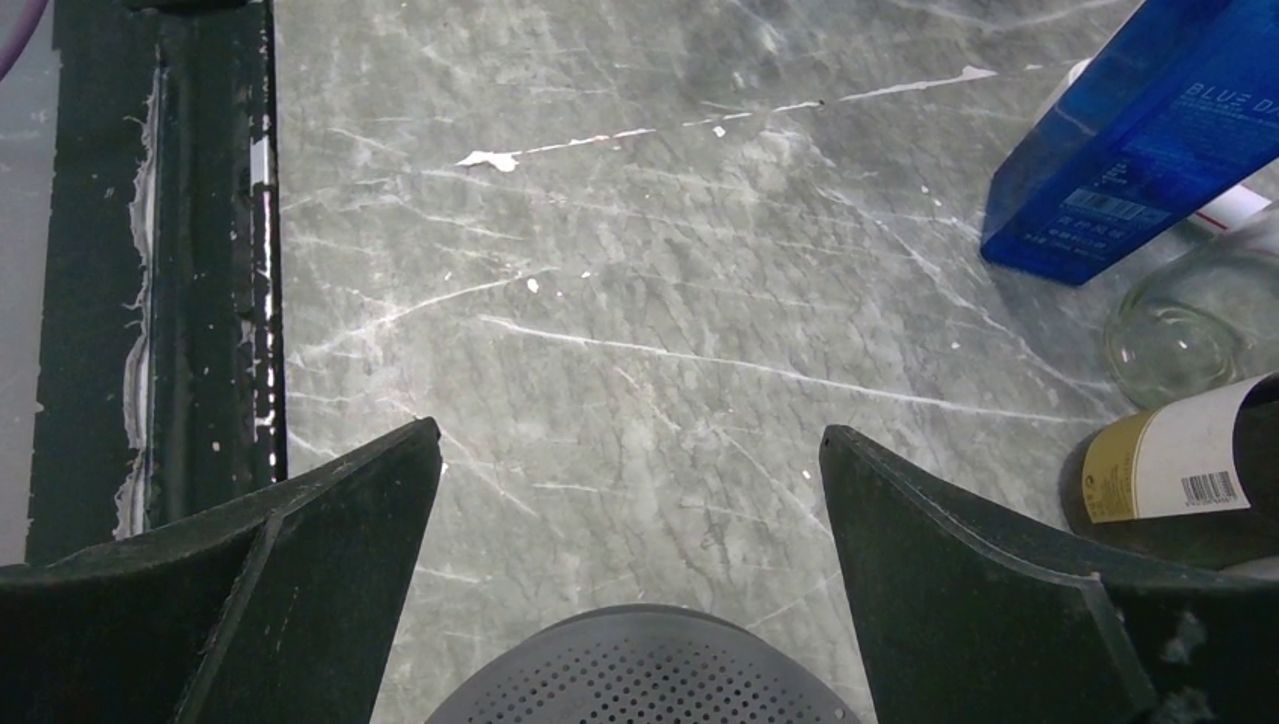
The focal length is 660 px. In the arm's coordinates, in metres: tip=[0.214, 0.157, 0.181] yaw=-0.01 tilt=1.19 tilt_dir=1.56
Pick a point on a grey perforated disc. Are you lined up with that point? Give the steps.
Grey perforated disc: pixel (649, 671)
Spot straight below the gripper: (637, 513)
Offset right in the picture ~ 0.006 m
Offset up in the picture ~ -0.062 m
Picture right, in the arm's axes = (cos(yaw), sin(yaw)) = (cos(-0.01), sin(-0.01)) = (1.000, -0.010)
Picture up, in the arm's axes = (-sin(yaw), cos(yaw)) = (0.010, 1.000)
Move = offset right * picture right + offset up * picture up = 0.006 * (1.000, -0.010) + (-0.062) * (0.010, 1.000) = (0.005, -0.062) m
Goal = tip + move = (0.214, 0.157) + (0.005, -0.062) = (0.219, 0.095) m
Distance to move = sqrt(0.005**2 + (-0.062)**2) = 0.062 m
Lined up (within 0.02 m)? 0.062 >= 0.02, so no
